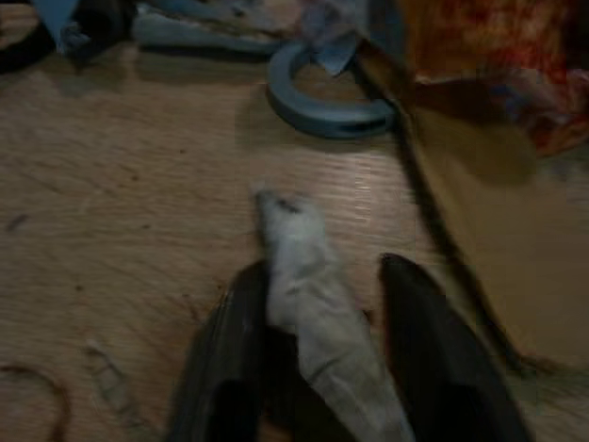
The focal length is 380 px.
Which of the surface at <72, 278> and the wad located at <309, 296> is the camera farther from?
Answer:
the surface at <72, 278>
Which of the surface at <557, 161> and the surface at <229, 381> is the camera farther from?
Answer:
the surface at <557, 161>
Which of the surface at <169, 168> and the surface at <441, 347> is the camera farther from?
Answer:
the surface at <169, 168>
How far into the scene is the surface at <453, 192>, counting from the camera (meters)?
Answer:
roughly 0.129 m
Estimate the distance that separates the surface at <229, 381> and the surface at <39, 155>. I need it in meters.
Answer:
roughly 0.131 m
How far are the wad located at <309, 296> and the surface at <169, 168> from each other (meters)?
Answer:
roughly 0.085 m
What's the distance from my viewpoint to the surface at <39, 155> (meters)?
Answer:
roughly 0.148 m
